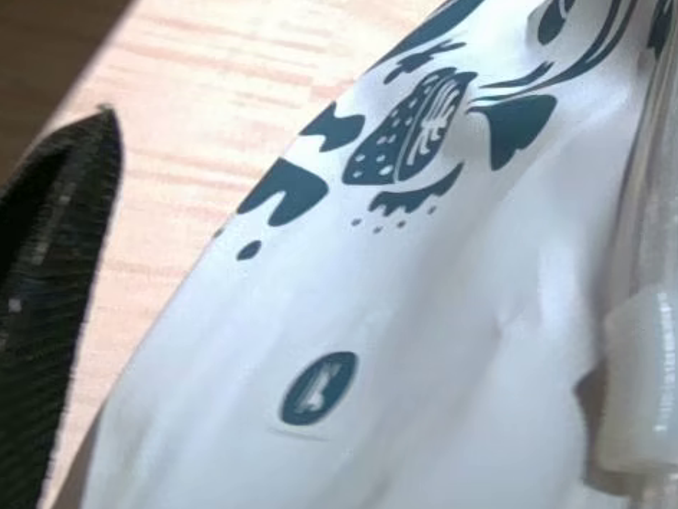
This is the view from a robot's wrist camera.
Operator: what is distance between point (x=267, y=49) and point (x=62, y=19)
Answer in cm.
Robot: 8.2 cm
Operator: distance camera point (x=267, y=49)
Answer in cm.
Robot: 36.4 cm
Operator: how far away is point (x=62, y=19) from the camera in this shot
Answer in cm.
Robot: 36.2 cm
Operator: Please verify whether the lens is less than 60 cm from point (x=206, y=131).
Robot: yes
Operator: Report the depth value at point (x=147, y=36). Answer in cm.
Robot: 36.1 cm
